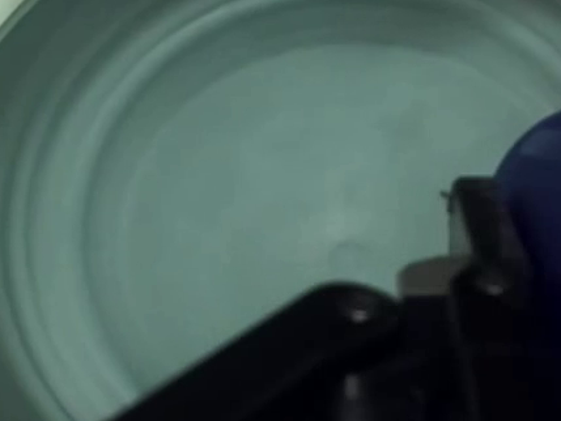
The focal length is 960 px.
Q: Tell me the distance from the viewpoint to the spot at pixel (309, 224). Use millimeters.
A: The depth is 309 mm.
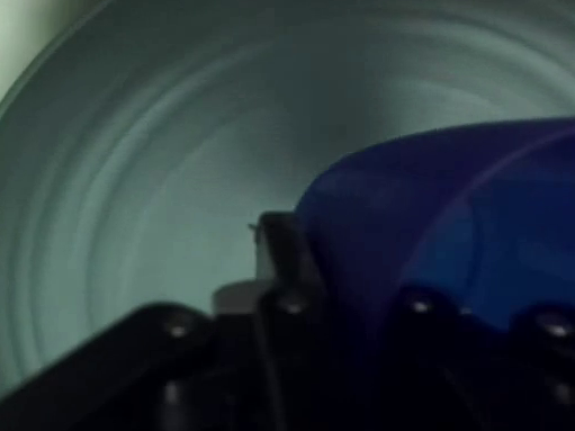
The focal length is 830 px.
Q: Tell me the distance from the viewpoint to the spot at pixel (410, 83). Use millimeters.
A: The depth is 242 mm.
